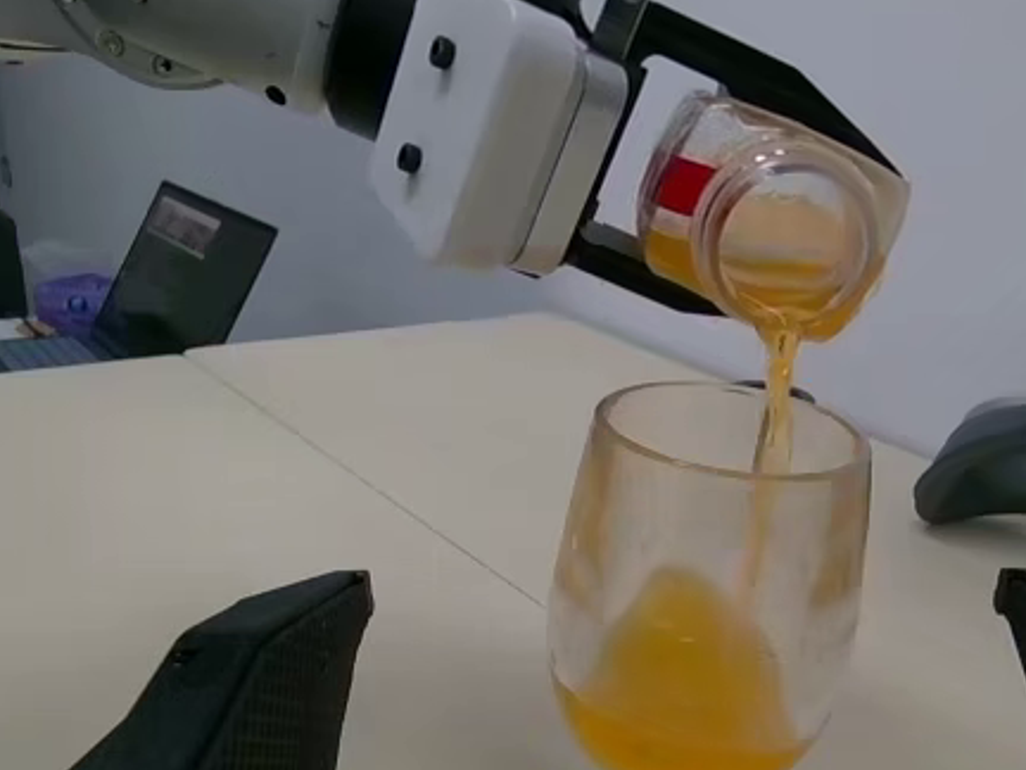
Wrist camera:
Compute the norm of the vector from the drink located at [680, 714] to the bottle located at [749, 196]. roughly 0.107 m
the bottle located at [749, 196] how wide roughly 0.053 m
